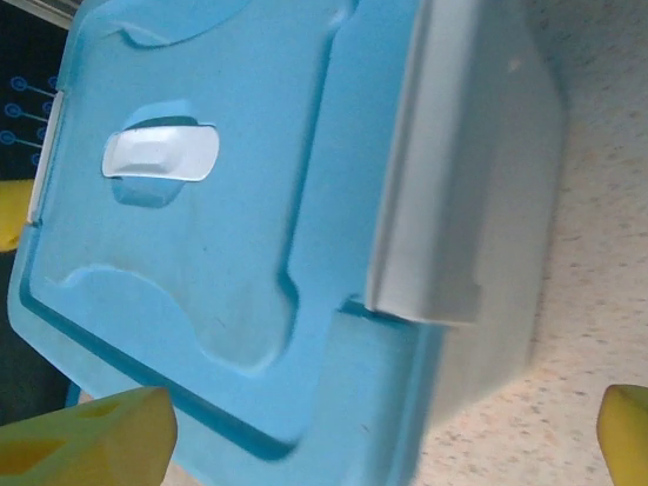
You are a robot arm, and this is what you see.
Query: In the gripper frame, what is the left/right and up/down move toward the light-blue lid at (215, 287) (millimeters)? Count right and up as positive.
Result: -63, -21
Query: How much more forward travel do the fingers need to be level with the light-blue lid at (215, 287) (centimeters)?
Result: 7.9
